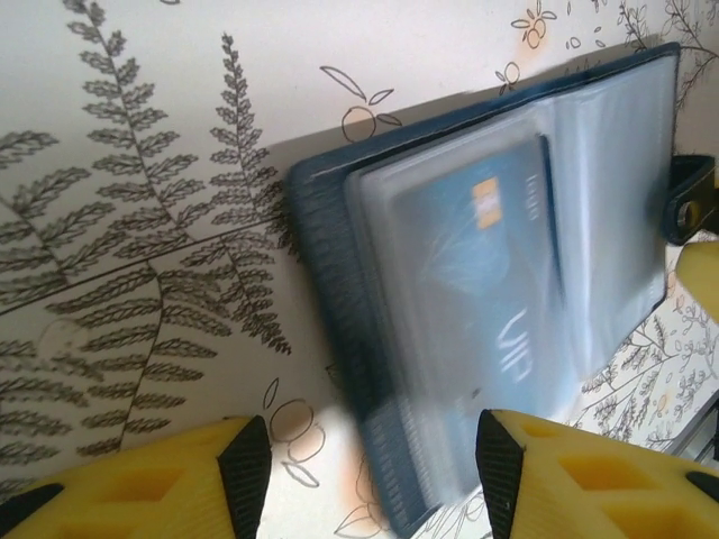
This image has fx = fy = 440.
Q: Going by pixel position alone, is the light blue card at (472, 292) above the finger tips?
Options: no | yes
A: yes
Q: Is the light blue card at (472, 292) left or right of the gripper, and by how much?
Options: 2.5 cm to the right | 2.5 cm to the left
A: 2.5 cm to the right
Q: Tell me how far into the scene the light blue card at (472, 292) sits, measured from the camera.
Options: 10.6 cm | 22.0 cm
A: 10.6 cm
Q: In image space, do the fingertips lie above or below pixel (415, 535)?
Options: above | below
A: above
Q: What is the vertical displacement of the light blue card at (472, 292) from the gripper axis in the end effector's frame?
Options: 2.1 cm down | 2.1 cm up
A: 2.1 cm up
